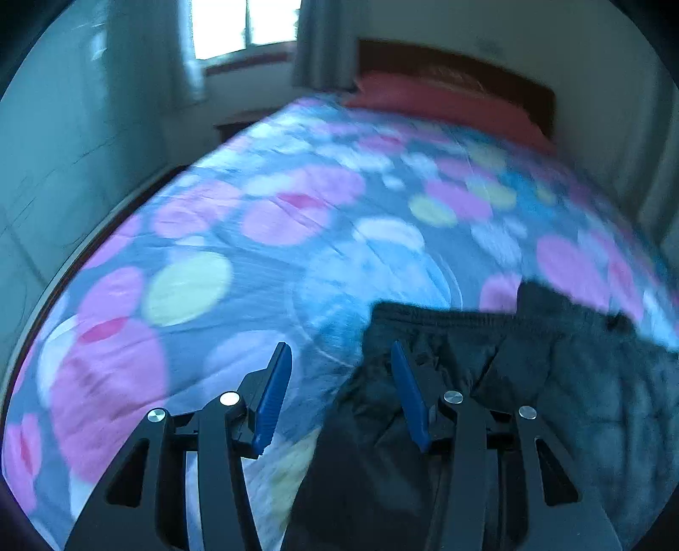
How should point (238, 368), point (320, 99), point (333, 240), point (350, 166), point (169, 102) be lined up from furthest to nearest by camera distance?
point (169, 102) → point (320, 99) → point (350, 166) → point (333, 240) → point (238, 368)

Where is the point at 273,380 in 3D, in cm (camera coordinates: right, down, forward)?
(-2.6, 3.6, 9.0)

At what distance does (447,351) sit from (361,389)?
0.244ft

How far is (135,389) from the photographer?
152 mm

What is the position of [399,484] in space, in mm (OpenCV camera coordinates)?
(34, 120, 119)

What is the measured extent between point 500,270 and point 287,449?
0.930 feet

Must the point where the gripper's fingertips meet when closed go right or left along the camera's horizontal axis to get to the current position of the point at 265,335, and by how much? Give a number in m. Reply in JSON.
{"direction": "left", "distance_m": 0.061}

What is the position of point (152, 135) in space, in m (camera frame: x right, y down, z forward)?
(-1.512, -1.191, 1.407)

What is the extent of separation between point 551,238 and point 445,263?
0.24 m

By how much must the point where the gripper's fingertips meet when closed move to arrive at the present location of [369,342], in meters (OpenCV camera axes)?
(0.021, 0.010, 0.066)

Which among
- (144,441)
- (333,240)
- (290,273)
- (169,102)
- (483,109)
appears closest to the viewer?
(144,441)

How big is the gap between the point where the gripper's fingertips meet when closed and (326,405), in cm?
6.0

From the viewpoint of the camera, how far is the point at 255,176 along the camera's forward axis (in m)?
0.41

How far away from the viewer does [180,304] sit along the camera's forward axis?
0.22m

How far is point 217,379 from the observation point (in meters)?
0.17

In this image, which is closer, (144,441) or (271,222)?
(144,441)

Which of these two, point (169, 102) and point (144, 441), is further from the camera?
point (169, 102)

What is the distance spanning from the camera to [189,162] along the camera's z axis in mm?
1722

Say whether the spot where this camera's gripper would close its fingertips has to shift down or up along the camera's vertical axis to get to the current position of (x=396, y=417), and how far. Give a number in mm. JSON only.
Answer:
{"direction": "down", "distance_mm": 52}

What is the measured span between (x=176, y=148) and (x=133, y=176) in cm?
45.0

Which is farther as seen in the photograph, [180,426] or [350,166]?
[350,166]

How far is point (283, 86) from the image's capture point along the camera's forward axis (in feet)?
4.11

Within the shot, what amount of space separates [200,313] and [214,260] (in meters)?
0.07

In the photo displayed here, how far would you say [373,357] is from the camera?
184 mm

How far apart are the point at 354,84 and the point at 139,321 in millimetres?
1462

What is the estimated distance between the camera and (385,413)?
0.500 feet

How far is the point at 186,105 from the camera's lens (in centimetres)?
125.6
